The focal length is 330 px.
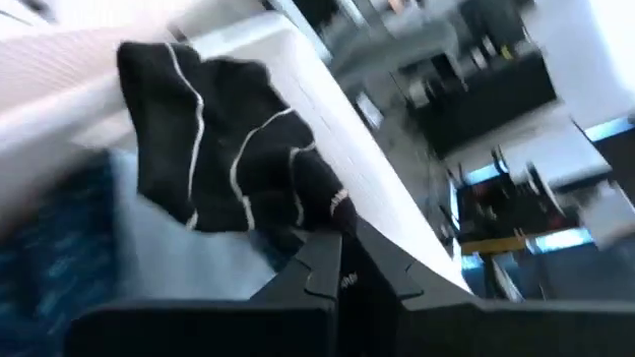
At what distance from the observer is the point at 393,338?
6.4 cm

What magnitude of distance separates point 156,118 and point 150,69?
17 millimetres

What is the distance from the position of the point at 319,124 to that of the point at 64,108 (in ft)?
0.701

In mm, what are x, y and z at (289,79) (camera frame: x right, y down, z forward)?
(-25, -86, 289)

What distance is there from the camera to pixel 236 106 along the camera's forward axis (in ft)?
0.390

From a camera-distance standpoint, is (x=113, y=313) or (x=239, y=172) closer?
(x=113, y=313)

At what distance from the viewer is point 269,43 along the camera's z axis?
250 millimetres

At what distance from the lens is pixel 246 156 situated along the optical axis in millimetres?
112

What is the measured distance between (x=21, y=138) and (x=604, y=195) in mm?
3876

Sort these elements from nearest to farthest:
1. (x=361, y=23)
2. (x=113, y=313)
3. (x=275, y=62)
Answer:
(x=113, y=313) < (x=275, y=62) < (x=361, y=23)

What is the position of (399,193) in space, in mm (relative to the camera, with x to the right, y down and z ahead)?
(80, 15, 321)

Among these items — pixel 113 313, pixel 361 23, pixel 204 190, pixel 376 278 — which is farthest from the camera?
pixel 361 23

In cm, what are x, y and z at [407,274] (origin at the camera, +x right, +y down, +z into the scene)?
(1.8, 1.9, 6.7)

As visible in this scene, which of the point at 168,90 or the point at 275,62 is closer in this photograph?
the point at 168,90

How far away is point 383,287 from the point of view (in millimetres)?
68

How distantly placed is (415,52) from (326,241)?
112.8 cm

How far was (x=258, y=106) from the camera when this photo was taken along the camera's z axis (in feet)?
0.399

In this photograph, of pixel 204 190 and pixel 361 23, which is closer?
pixel 204 190

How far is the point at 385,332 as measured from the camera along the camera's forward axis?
0.225 ft

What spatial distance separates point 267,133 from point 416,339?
0.084m

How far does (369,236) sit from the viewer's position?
0.284ft

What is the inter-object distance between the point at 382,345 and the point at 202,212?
0.063 meters

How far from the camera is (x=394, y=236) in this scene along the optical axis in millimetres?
349
